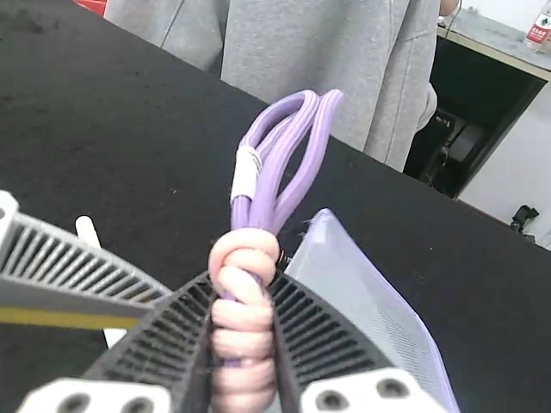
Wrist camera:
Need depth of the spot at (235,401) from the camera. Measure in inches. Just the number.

4.1

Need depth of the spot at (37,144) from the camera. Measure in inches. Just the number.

13.3

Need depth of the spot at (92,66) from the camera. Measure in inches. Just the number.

18.0

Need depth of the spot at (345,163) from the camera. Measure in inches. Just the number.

17.1

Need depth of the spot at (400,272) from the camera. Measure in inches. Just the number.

13.1

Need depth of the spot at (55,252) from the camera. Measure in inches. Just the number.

4.4

